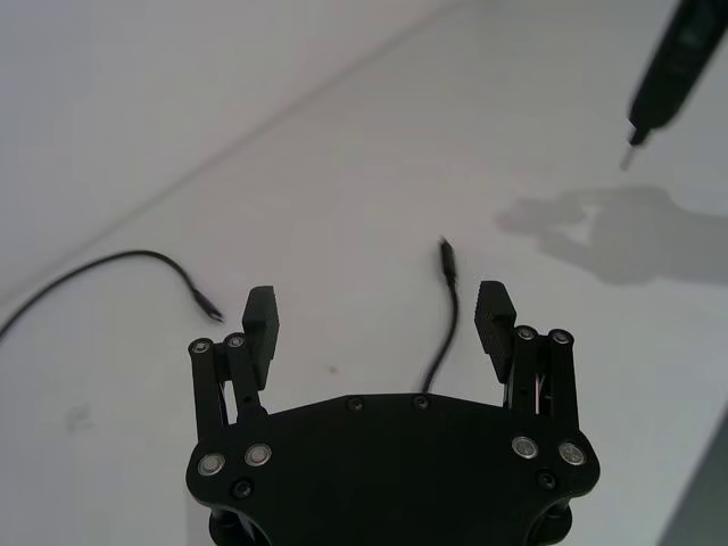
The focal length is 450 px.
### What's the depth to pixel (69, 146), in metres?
0.413 m

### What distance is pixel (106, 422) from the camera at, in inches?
12.7 in

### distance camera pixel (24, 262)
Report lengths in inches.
16.4 in

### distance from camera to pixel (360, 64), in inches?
25.9 in

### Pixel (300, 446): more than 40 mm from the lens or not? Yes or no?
yes

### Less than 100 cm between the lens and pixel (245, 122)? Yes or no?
yes

